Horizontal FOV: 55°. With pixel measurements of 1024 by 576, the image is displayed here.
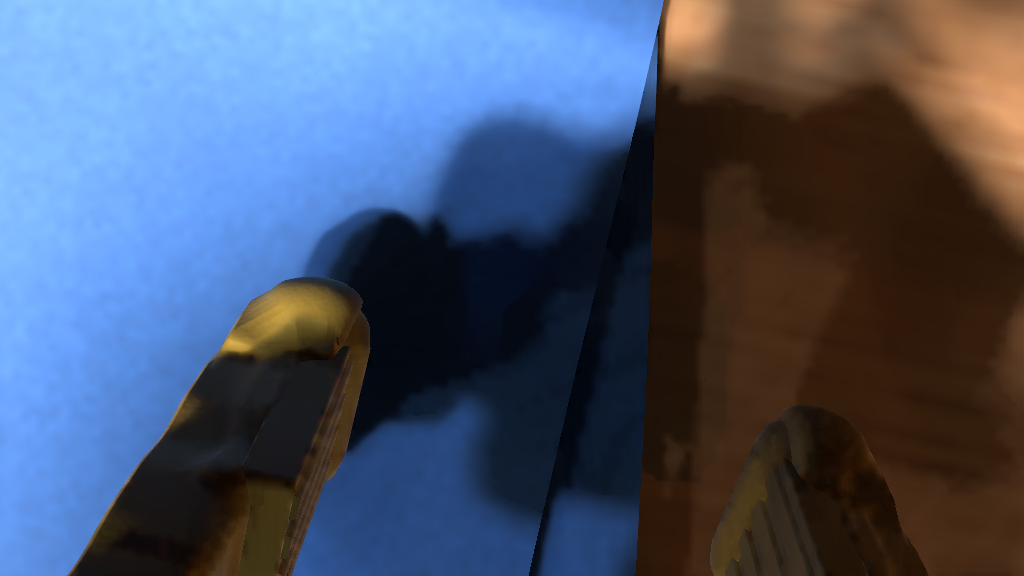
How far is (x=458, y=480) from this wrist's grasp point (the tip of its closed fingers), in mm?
17

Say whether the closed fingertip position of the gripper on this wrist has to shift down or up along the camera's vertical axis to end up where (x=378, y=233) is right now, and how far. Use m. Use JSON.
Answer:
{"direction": "up", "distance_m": 0.029}

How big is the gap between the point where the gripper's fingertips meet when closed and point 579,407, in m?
0.017

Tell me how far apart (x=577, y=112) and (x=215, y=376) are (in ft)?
0.221

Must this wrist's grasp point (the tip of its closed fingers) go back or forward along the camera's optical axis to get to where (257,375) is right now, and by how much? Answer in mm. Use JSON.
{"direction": "back", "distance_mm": 24}

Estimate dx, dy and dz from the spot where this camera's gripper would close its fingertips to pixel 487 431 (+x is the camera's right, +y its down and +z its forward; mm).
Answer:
(-8, 0, 9)

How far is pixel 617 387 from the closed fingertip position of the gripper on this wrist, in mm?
21

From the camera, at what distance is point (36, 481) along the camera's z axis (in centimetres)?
13.9

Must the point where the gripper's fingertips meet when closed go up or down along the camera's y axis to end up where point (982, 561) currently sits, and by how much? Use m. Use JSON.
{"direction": "down", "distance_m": 0.026}

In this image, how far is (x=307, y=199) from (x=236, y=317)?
0.021 meters

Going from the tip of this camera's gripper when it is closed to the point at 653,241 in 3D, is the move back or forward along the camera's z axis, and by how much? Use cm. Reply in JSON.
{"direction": "forward", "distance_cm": 3.7}

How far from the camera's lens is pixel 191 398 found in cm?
10.5

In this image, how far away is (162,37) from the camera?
0.487ft

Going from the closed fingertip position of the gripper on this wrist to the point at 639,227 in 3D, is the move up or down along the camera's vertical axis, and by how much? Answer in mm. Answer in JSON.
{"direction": "up", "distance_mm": 31}

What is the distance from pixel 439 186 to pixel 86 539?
7.2cm

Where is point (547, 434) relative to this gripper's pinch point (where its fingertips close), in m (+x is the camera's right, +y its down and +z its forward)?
(0.000, 0.000, 0.009)

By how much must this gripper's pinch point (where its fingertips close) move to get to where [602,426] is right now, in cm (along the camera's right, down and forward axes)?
(0.9, 0.0, 1.6)

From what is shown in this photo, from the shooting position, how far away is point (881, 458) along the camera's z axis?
169mm

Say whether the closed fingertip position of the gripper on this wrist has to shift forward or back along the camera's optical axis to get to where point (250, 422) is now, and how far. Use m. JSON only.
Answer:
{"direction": "back", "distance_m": 0.032}

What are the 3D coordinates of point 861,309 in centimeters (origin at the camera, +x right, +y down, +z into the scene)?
(6.2, 0.4, 17.3)
